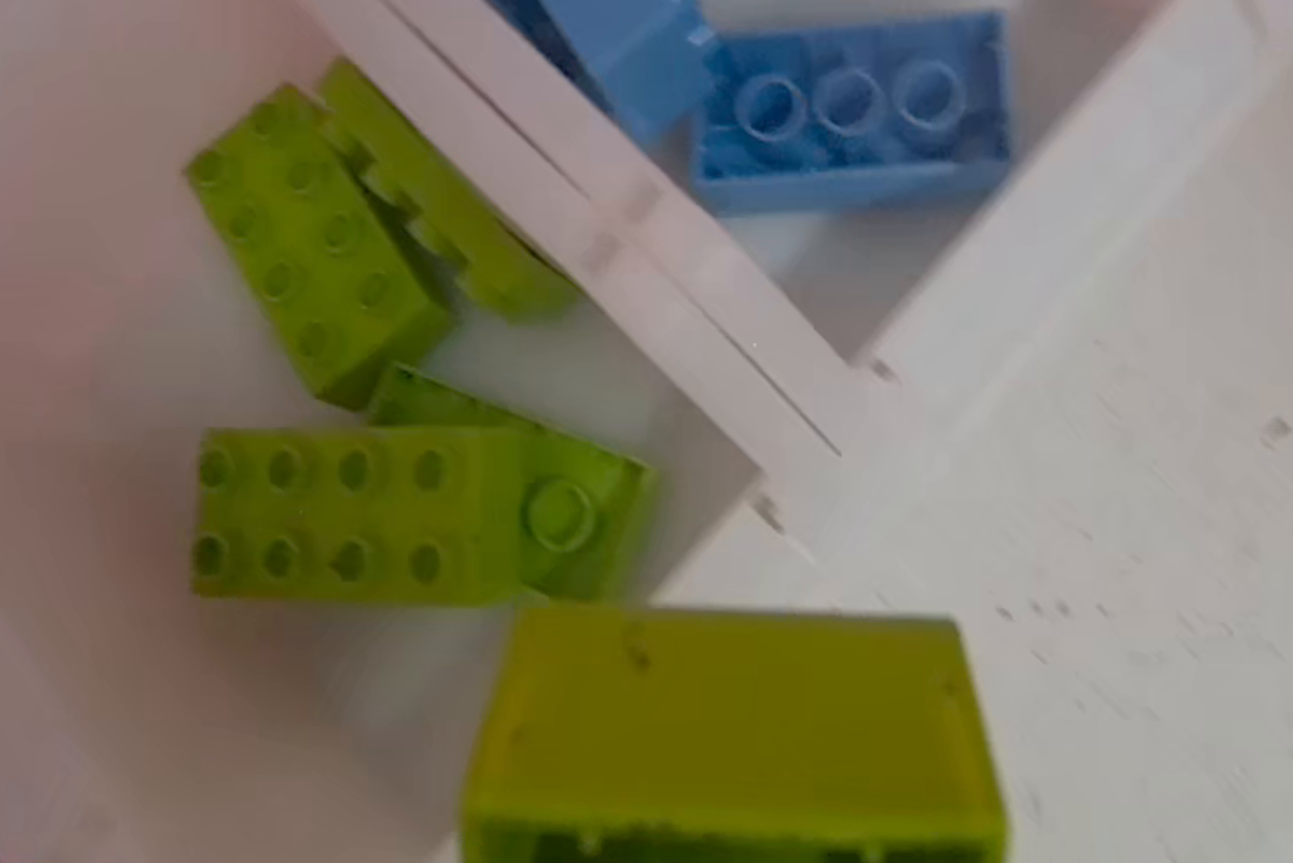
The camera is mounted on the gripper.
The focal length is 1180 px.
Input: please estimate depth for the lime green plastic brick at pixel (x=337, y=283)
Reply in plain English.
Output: I'd say 10 inches.
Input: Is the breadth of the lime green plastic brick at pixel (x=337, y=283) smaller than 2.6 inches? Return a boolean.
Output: True
